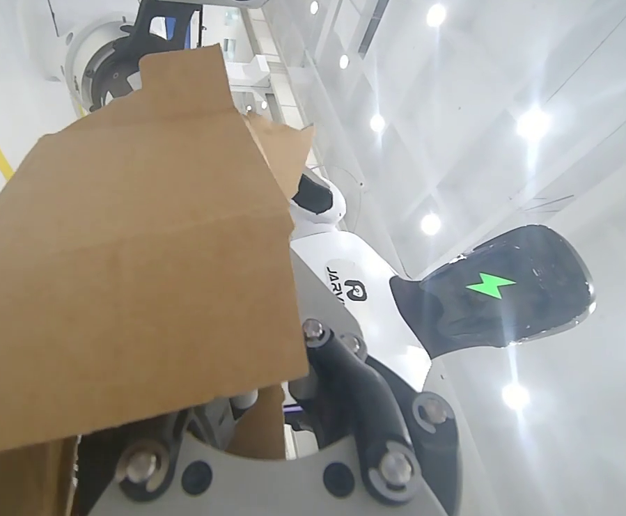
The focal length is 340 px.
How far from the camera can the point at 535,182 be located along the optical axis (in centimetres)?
388.3

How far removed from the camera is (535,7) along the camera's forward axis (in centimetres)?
349.4

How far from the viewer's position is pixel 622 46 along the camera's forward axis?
304.8 centimetres

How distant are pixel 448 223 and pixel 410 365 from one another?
4581mm

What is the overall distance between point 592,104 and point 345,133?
3.390 m

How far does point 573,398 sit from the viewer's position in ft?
11.106

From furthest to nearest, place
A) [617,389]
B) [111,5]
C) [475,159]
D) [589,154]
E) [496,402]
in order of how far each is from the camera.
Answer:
[475,159] > [496,402] > [589,154] > [617,389] > [111,5]

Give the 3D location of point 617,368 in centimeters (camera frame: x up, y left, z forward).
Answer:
(-97.9, -270.0, 312.7)

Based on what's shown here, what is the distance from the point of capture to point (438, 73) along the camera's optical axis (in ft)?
14.727

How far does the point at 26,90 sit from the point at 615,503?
565.9cm

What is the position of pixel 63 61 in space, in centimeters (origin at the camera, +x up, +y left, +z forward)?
(13.1, 16.6, 19.2)

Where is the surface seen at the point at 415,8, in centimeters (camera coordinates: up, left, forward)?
(343.6, -142.8, 451.9)

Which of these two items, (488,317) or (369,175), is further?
(369,175)

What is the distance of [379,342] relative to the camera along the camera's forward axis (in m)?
0.449

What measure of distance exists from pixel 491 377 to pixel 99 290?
180.48 inches

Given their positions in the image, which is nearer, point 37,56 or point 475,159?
point 37,56

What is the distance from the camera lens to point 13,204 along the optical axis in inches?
2.78

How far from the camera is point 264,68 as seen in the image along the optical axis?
20.667ft

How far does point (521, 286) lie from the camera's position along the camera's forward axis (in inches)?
19.70

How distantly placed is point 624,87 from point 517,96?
3.170 feet

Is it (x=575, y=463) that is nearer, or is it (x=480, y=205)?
(x=575, y=463)

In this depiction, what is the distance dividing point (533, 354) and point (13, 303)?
14.380 feet

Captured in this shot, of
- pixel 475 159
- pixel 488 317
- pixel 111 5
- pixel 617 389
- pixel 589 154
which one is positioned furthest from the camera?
pixel 475 159
